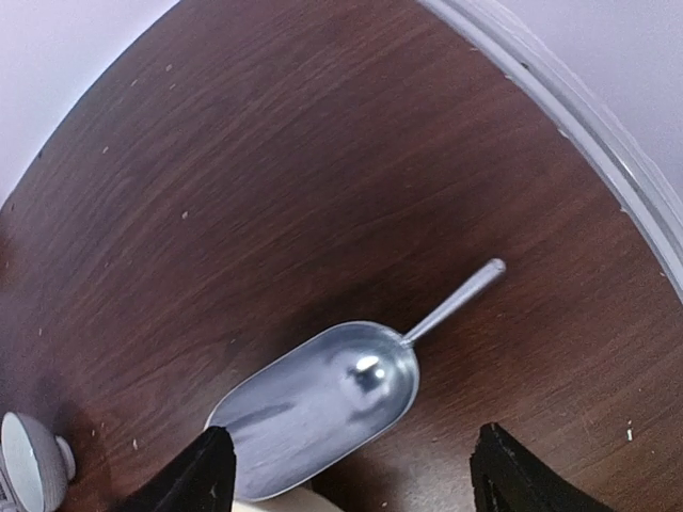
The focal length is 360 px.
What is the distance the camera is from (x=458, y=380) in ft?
0.591

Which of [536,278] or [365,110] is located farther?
[365,110]

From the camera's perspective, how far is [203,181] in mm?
262

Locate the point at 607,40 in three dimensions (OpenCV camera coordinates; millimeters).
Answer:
(150, -123, 145)

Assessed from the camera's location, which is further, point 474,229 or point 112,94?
point 112,94

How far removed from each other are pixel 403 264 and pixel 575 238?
101mm

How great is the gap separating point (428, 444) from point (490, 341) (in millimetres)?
66

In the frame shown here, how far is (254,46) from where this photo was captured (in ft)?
0.927

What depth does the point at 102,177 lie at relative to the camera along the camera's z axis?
1.027 ft

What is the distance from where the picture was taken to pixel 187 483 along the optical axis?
6.2 centimetres

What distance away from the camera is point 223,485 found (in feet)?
0.260

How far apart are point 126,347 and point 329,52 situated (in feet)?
0.946

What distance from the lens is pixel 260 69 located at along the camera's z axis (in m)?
0.271

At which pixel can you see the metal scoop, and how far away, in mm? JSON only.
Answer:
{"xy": [321, 396], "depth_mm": 154}

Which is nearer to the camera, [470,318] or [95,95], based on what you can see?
[470,318]

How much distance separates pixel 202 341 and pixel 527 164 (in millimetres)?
239

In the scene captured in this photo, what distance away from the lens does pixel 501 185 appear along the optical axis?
19.4cm

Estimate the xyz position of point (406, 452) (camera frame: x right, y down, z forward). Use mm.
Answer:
(33, 110, 179)
